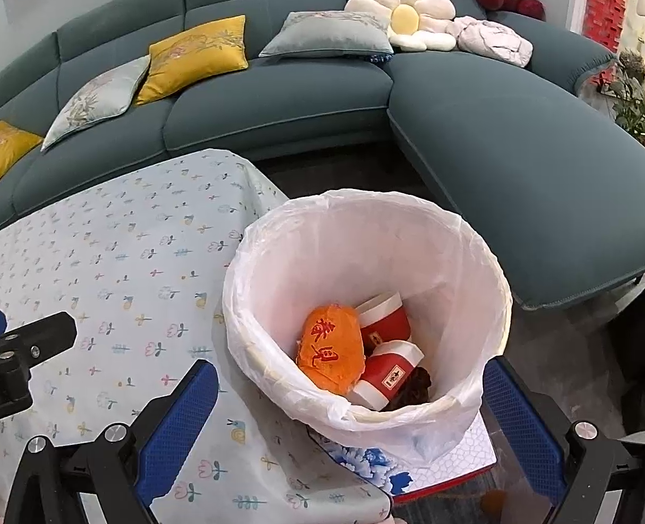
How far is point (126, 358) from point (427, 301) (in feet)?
1.164

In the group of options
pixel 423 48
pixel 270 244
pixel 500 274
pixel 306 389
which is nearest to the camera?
pixel 306 389

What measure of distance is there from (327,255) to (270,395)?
0.670 feet

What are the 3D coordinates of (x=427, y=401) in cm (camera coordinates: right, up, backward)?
(12.7, -17.2, -36.6)

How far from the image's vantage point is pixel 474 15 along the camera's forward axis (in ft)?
3.701

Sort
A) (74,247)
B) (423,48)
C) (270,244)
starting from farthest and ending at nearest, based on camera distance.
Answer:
(423,48) > (74,247) > (270,244)

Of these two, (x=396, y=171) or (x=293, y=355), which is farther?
(x=396, y=171)

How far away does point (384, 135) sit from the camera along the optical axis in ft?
3.334

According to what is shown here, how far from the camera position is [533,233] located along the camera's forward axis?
434mm

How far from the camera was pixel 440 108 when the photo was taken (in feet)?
2.246

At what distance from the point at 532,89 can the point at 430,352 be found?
2.885 ft

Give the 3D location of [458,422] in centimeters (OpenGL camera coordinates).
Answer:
(11.3, -13.6, -23.7)

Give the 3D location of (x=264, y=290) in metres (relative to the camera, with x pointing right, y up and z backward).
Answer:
(-0.058, -0.028, -0.325)

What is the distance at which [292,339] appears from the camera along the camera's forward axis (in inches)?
16.38

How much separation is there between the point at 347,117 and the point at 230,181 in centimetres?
59.6

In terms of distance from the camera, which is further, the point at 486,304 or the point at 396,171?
the point at 396,171

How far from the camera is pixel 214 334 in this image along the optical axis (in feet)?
0.930

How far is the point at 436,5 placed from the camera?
1.063m

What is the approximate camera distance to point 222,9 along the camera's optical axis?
106.6 centimetres

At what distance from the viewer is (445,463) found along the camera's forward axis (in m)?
0.382

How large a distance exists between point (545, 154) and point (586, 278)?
264 mm

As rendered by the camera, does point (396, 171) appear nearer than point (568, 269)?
No

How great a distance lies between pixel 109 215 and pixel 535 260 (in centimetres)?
66.4
